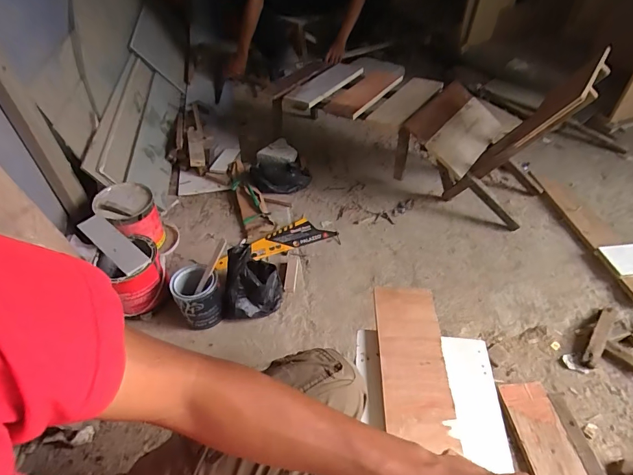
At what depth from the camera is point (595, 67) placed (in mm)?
938

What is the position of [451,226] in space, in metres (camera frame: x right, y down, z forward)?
(0.417, -0.033, 1.197)

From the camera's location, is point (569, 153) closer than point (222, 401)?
No

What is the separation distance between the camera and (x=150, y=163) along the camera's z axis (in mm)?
1312

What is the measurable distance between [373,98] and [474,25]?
49.02 inches

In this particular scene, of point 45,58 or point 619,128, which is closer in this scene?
point 45,58

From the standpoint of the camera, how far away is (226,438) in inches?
13.65

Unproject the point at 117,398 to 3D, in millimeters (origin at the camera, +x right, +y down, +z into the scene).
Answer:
(-151, 123, 297)

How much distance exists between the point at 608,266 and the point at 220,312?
1.04m

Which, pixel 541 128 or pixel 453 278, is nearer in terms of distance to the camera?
pixel 541 128

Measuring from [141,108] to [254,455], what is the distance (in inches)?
57.62

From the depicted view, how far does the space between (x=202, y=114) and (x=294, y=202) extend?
2.404 feet

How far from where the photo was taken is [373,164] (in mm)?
1437

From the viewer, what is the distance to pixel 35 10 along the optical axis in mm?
1089

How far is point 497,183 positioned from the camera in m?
1.34

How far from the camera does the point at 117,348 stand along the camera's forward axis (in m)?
0.29

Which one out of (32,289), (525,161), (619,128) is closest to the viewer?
(32,289)

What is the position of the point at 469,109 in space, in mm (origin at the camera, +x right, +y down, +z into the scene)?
(504, -421, 1276)

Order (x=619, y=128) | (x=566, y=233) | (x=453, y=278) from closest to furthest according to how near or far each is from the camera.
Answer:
1. (x=453, y=278)
2. (x=566, y=233)
3. (x=619, y=128)

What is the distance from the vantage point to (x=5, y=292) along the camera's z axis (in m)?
0.23

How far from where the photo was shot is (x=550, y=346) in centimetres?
93.5

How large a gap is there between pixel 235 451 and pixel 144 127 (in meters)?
1.26

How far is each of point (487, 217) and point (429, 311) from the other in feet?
2.09
